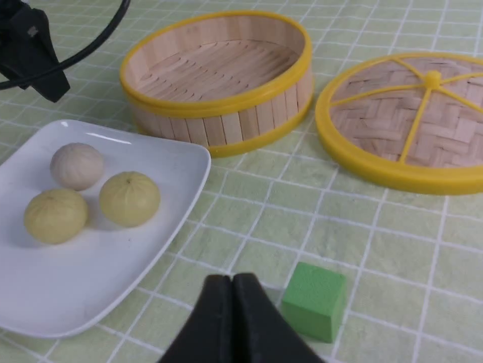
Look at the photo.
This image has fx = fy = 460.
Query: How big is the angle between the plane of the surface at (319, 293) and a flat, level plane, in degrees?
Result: 1
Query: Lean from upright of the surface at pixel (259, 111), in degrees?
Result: 0
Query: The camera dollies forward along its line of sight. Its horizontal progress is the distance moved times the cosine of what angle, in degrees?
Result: 41
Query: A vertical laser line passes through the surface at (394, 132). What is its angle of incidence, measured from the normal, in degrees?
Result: 15
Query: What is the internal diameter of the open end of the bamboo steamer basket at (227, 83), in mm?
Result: 221
